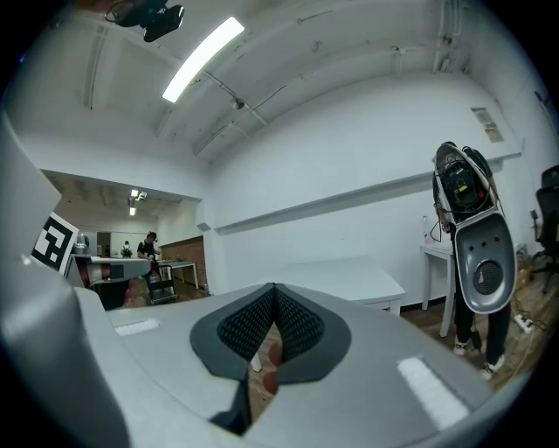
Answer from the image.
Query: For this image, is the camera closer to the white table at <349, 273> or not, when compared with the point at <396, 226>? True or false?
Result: true
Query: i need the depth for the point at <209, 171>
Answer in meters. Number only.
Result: 2.59
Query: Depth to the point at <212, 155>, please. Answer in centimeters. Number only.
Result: 245
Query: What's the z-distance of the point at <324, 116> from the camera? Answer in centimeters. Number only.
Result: 140
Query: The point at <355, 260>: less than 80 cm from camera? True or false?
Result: false
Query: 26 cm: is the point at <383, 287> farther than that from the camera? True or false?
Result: true
